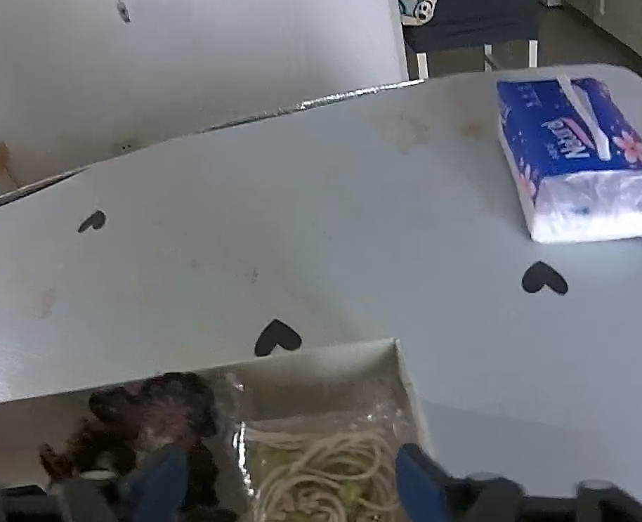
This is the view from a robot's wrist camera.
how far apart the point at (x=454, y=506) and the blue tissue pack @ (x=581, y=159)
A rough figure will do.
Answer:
Close to 0.24 metres.
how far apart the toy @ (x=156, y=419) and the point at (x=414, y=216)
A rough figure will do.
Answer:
Close to 0.21 metres.
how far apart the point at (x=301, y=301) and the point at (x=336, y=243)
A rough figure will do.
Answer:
Close to 0.05 metres.
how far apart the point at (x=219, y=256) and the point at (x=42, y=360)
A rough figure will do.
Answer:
Close to 0.15 metres.
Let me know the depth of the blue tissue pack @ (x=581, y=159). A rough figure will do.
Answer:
It's 0.27 metres away.
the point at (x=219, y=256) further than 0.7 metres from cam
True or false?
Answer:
false
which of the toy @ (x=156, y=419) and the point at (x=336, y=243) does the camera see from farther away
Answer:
It would be the point at (x=336, y=243).
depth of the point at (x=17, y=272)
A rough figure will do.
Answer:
The camera is 0.40 metres from the point at (x=17, y=272).
